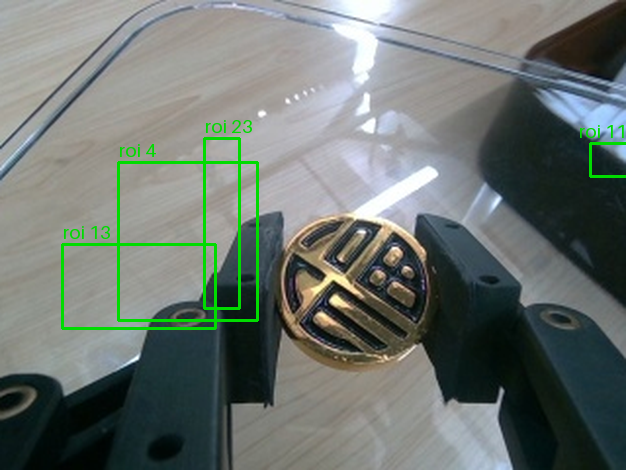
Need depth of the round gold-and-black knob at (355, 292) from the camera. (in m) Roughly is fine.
~0.09 m
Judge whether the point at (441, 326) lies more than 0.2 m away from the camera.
no
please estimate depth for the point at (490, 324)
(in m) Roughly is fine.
~0.08 m
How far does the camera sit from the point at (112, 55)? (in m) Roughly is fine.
~0.30 m
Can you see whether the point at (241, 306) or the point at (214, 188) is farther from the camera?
the point at (214, 188)
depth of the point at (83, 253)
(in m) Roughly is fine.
~0.22 m
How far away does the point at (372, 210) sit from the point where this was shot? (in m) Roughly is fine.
~0.24 m
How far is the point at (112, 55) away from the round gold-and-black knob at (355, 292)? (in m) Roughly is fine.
~0.30 m
